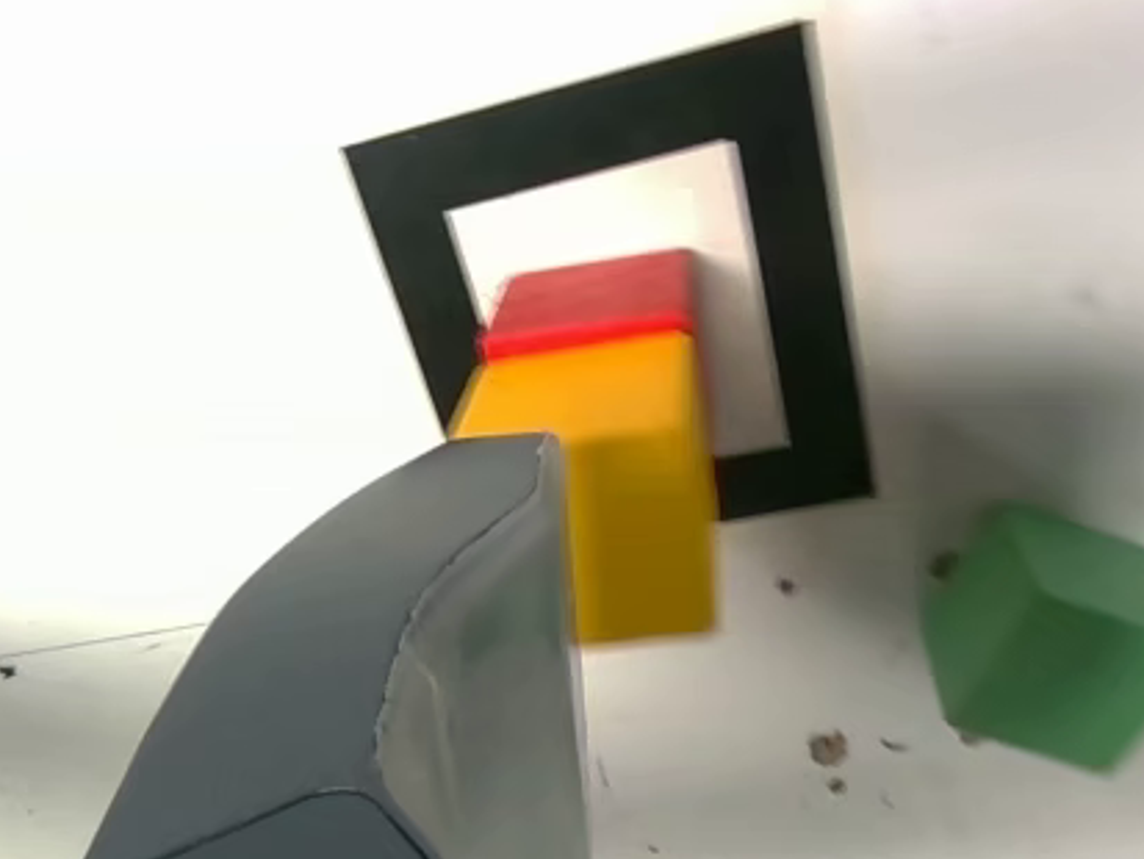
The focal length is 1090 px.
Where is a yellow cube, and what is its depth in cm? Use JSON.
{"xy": [619, 480], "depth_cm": 16.8}
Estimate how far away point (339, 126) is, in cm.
22.5
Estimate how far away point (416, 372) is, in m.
0.253
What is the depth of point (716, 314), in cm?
23.7
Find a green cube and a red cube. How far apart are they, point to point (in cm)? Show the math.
Green cube: pixel (1062, 633), depth ~ 22.3 cm
Red cube: pixel (588, 300), depth ~ 21.2 cm
Difference across the image ~ 11.9 cm
Depth difference = 22.3 - 21.2 = 1.1 cm
Distance = sqrt(difference across the image**2 + depth difference**2) = sqrt(11.9**2 + 1.1**2) = 12.0 cm
